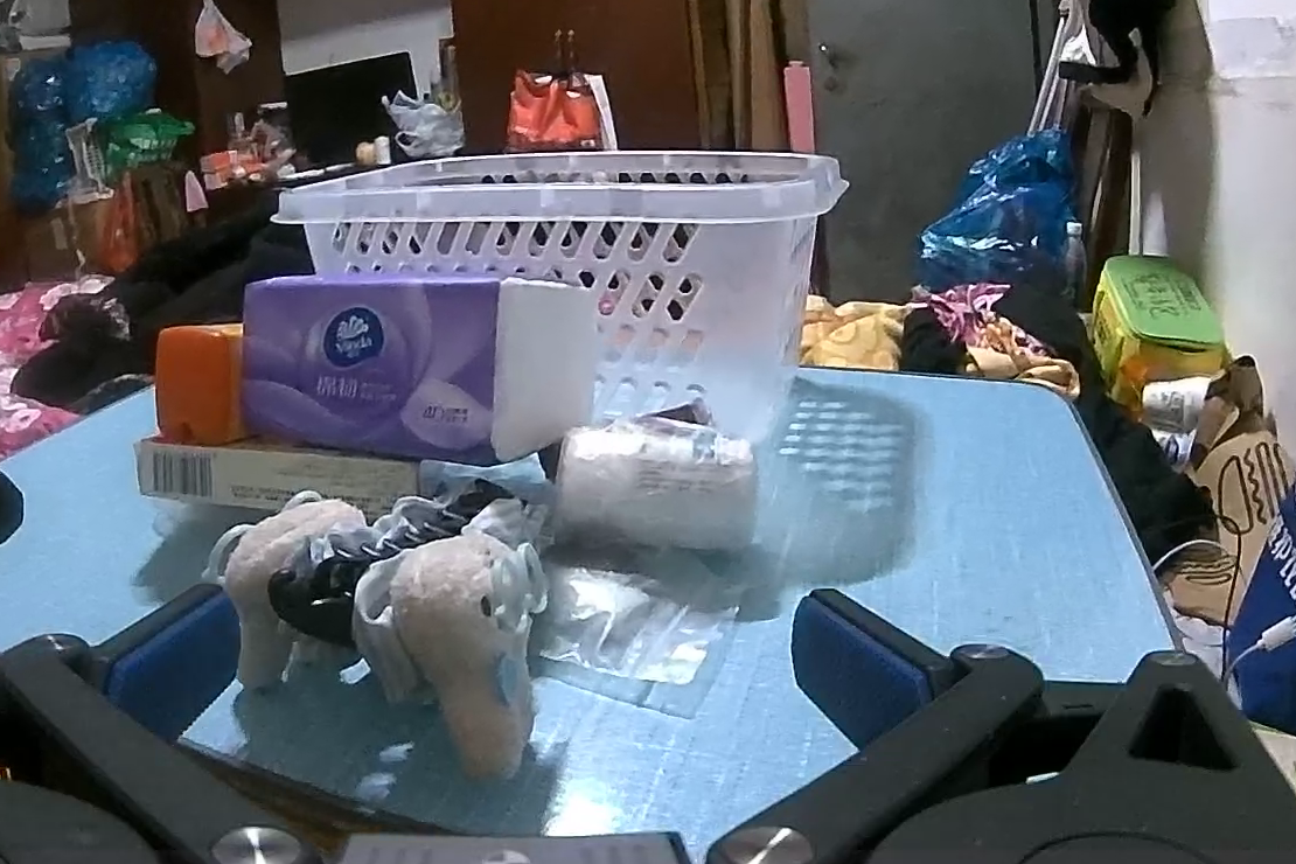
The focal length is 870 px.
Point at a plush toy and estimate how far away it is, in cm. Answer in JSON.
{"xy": [441, 617], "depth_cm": 20.3}
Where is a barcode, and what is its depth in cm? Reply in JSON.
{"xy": [181, 474], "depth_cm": 34.0}
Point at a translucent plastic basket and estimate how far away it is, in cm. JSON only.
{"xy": [694, 248], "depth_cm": 36.4}
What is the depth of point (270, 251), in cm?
159.5
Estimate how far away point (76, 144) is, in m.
2.976
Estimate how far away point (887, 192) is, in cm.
259.7
